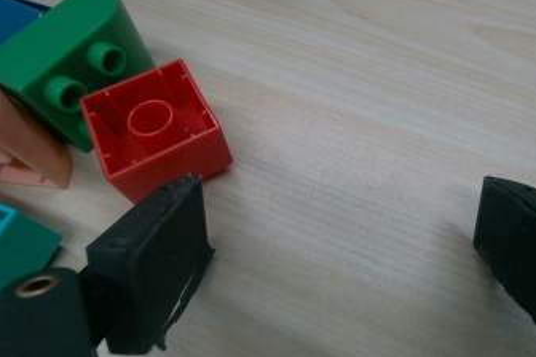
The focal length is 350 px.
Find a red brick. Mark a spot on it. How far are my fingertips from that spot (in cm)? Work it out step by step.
Where the fingertips would meet: pixel (337, 192), depth: about 11.2 cm
Red brick: pixel (155, 137), depth: about 9.6 cm
Forward = object depth - fingertip depth = 9.6 - 11.2 = -1.6 cm
Right of the fingertips: about -5.2 cm
Down from the fingertips: about -1.6 cm
Straight-line distance = sqrt(forward^2 + right^2 + down^2) = sqrt((-1.6)^2 + (-5.2)^2 + (-1.6)^2) = 5.7 cm
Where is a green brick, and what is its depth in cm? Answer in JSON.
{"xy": [69, 56], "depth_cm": 9.8}
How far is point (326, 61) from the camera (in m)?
0.140
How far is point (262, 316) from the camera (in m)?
0.094
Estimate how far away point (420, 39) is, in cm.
14.6
